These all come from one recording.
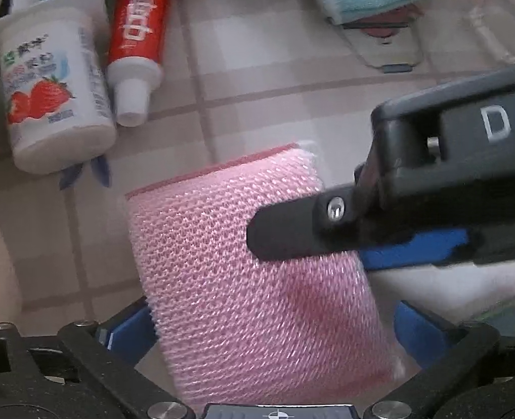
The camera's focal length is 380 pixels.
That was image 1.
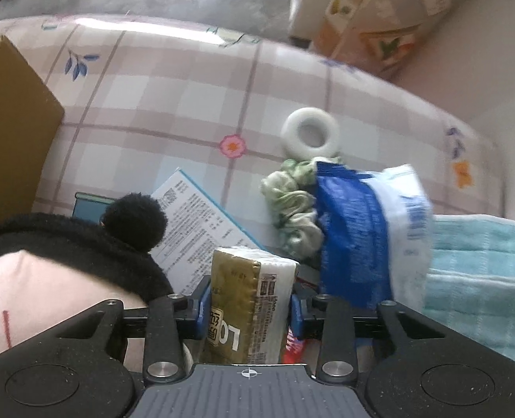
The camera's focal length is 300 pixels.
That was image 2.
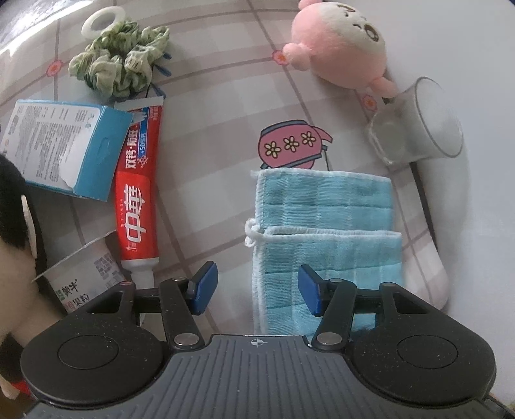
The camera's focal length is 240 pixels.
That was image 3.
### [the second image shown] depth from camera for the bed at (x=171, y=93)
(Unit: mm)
230

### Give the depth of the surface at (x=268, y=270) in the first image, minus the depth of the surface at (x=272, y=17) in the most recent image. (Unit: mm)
-71

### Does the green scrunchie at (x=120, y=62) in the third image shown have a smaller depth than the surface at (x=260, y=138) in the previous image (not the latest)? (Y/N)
Y.

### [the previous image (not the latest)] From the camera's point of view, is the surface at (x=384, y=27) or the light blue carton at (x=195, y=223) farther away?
surface at (x=384, y=27)

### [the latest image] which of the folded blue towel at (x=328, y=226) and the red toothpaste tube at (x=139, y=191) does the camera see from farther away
folded blue towel

